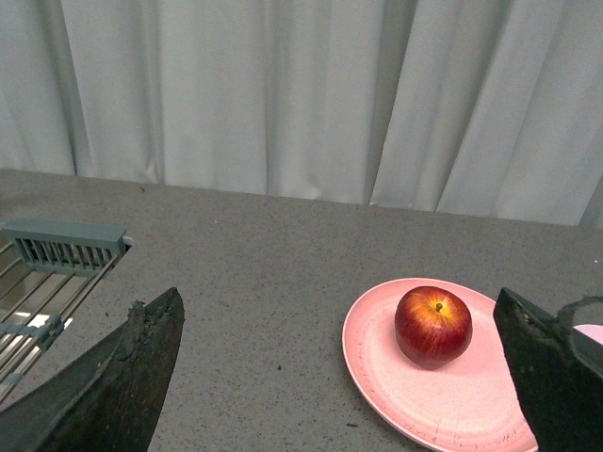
Operator: Does dragging the apple leftward take it away from the middle of the image?
[1] no
[2] yes
Robot: 1
Operator: With x increasing rightward, is the step dx from the apple to the image centre positive?
[1] yes
[2] no
Robot: 2
Operator: Suppose two copies of the plate at 459,407 slid sideways at the same speed in opposite directions. Which way, left or right, is the one that exits the photo first going?
[1] right
[2] left
Robot: 1
